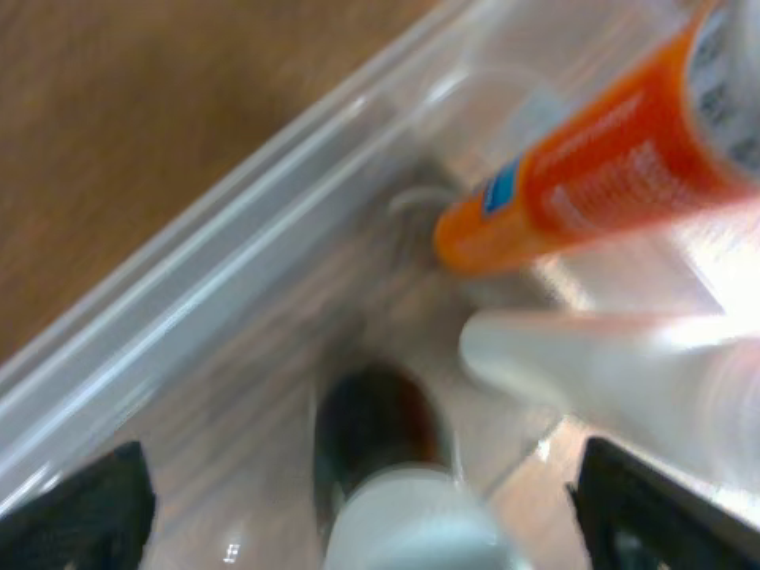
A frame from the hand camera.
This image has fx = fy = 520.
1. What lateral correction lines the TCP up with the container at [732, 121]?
44 millimeters to the right
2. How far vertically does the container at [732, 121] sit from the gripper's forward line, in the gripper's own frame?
63 millimeters up
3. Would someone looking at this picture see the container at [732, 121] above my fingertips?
yes
